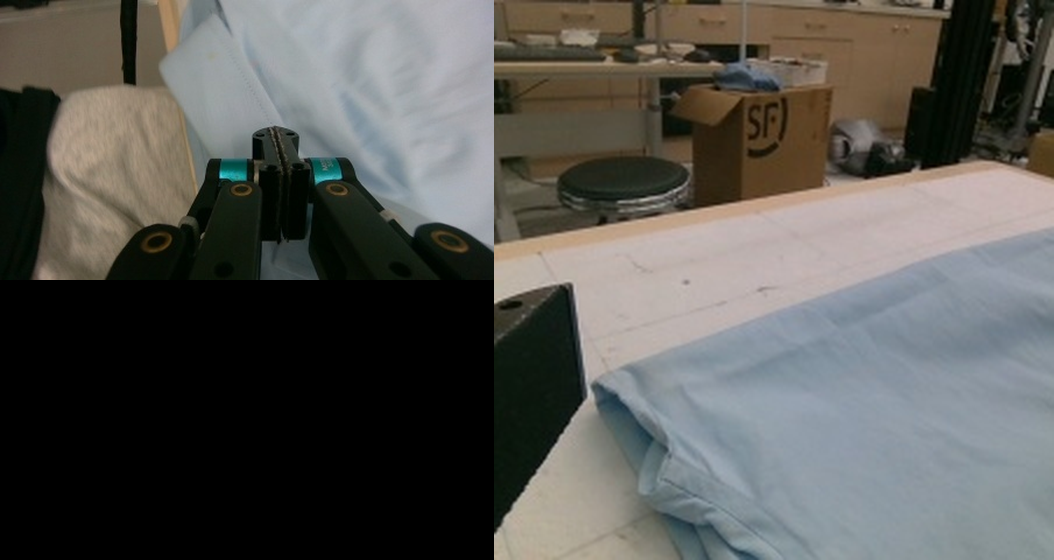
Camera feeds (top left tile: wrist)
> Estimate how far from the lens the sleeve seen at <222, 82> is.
About 16.7 cm
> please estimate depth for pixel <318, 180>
About 8.4 cm
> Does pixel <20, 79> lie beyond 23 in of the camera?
Yes
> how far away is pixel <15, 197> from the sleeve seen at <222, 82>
About 15.6 cm
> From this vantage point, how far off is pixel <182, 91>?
About 16.9 cm
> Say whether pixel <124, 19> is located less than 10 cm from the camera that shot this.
No
